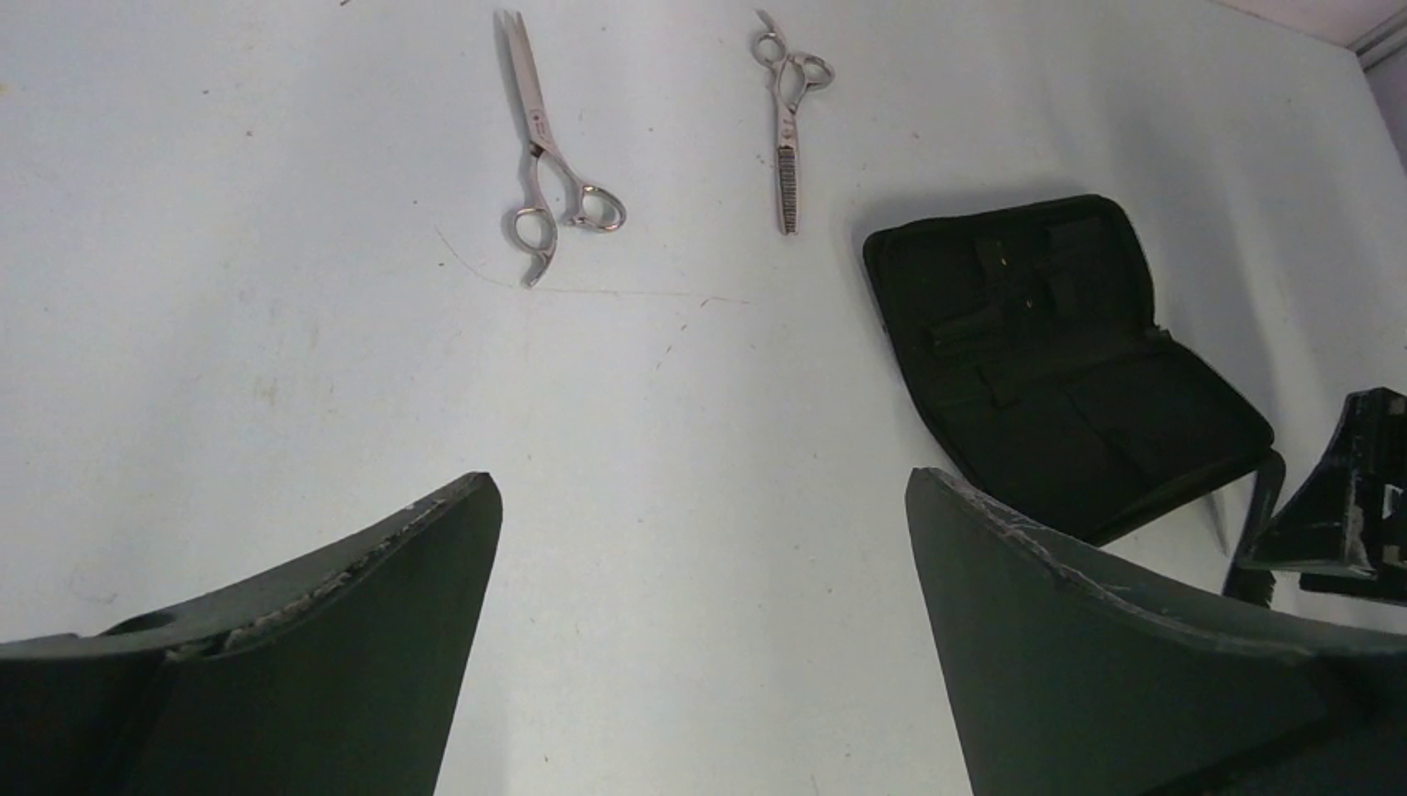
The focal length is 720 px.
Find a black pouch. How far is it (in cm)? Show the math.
Location: (1082, 415)
Edges: (956, 217), (1159, 514)
Span in the image = √((1159 - 956)² + (514 - 217)²) = 360 px
Real span ≈ 20.9 cm
Distance = focal length · real span / span in the image = 720 · 20.9 / 360 = 41.8 cm
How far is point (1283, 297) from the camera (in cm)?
55.9
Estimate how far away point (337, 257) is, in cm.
32.6
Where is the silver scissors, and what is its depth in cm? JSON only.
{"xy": [608, 219], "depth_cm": 37.9}
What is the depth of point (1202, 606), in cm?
7.7
